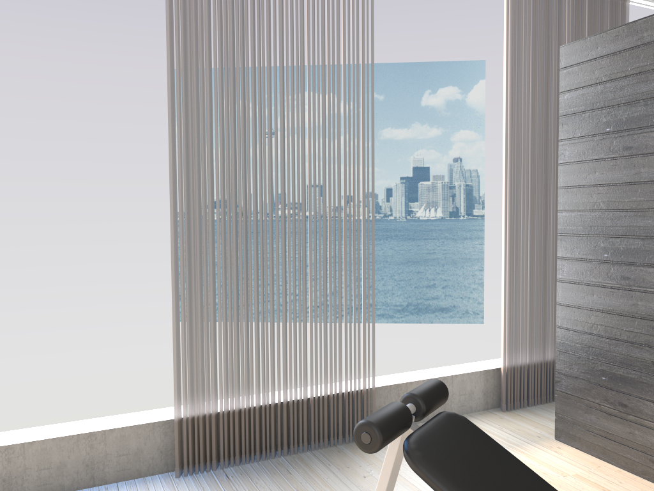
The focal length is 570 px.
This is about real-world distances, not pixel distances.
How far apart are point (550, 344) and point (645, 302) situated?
1.17 m

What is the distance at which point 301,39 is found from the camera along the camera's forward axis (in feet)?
9.46

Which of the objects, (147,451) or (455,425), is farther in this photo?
(147,451)

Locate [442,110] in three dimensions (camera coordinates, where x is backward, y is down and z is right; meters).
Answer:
(-31.62, -7.50, 6.43)

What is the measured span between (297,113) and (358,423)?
1884 millimetres

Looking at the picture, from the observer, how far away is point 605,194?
9.20 ft

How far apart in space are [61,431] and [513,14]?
3.39m

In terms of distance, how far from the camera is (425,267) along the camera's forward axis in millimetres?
32154

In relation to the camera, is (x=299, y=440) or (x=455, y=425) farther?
(x=299, y=440)

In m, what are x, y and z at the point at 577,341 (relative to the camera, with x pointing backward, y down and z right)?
(-2.98, 0.50, 1.32)

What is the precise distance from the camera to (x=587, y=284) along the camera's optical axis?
2920mm

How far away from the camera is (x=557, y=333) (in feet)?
10.2

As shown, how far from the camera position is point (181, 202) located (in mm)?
2664

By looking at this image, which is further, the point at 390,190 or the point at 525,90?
the point at 390,190

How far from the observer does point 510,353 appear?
358 centimetres

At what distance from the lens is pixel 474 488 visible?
52.8 inches

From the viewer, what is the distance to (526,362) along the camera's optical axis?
3642 mm

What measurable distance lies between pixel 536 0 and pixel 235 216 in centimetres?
238

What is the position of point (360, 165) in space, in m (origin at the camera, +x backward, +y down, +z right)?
(-32.12, -4.55, 1.90)

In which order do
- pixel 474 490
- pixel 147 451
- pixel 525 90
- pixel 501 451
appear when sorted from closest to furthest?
pixel 474 490 < pixel 501 451 < pixel 147 451 < pixel 525 90

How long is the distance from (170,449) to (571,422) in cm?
209

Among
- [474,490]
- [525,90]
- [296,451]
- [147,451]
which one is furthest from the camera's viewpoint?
[525,90]

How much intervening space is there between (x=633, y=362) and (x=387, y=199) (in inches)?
1168
